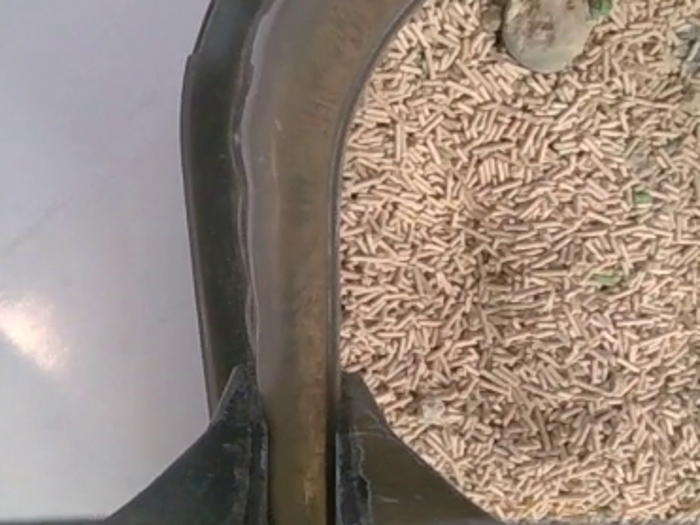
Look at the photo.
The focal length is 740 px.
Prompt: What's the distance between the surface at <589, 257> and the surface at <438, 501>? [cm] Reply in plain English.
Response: I get 12.8 cm.

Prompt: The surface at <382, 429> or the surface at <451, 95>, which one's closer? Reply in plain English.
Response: Pretty sure it's the surface at <382, 429>.

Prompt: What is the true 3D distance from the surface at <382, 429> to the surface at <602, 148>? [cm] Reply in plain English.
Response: Around 11.6 cm, point to point.

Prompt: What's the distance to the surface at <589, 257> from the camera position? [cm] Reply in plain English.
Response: Roughly 19.5 cm from the viewpoint.

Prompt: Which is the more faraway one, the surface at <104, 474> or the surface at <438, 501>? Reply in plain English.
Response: the surface at <104, 474>

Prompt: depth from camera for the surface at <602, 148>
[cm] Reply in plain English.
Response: About 19.2 cm.

